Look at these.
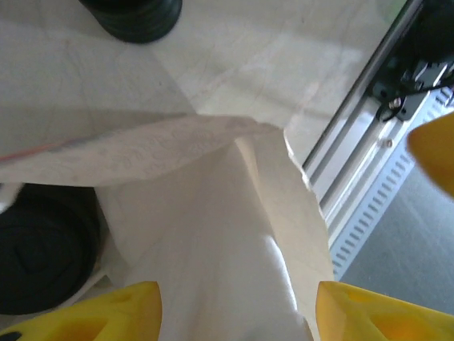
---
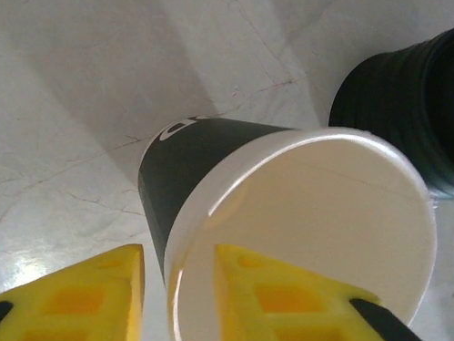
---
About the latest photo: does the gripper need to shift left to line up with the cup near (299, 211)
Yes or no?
no
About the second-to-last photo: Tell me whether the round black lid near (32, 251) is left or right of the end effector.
From what I can see, left.
